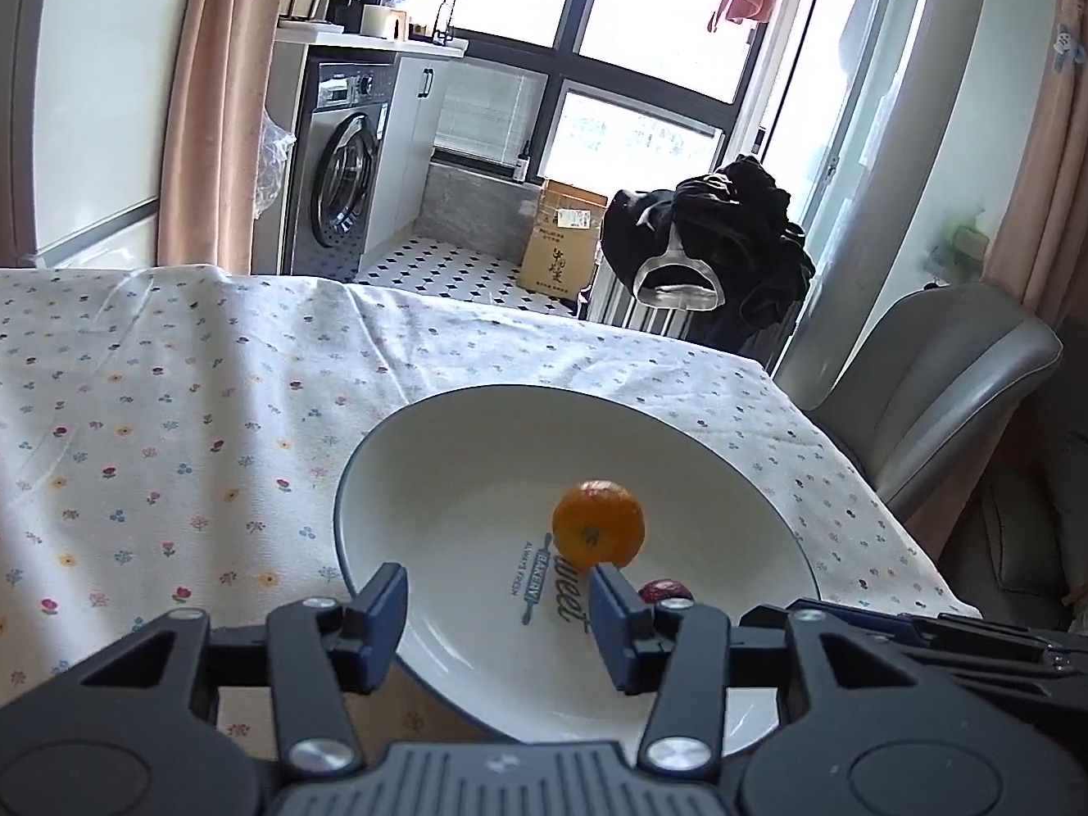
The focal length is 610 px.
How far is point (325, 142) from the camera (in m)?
1.533
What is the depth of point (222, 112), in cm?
95.3
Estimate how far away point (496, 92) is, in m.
2.509
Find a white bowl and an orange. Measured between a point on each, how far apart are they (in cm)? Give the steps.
White bowl: at (455, 486), depth ≈ 27.6 cm
Orange: at (596, 519), depth ≈ 24.9 cm
Difference across the image ≈ 6.1 cm
Depth difference = 27.6 - 24.9 = 2.7 cm
Distance = √(difference across the image² + depth difference²) = √(6.1² + 2.7²) = 6.7 cm
